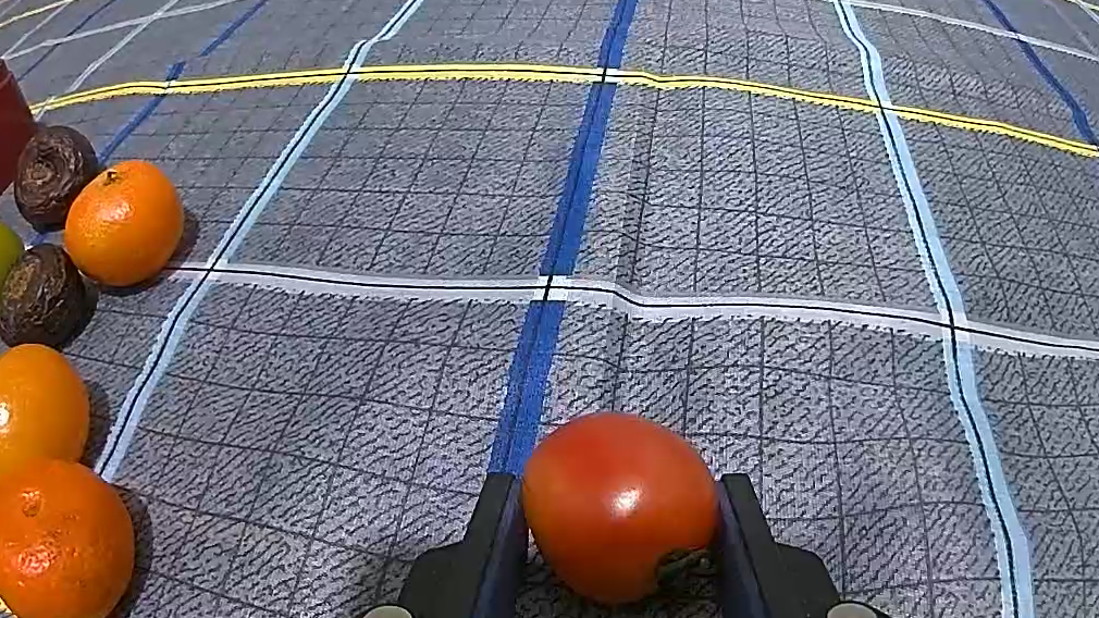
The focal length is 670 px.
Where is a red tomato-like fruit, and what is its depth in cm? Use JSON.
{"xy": [616, 492], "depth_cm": 10.0}
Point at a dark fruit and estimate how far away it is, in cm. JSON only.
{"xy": [41, 306], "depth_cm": 14.3}
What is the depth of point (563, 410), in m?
0.14
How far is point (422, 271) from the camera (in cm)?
17.0
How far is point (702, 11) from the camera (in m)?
0.28
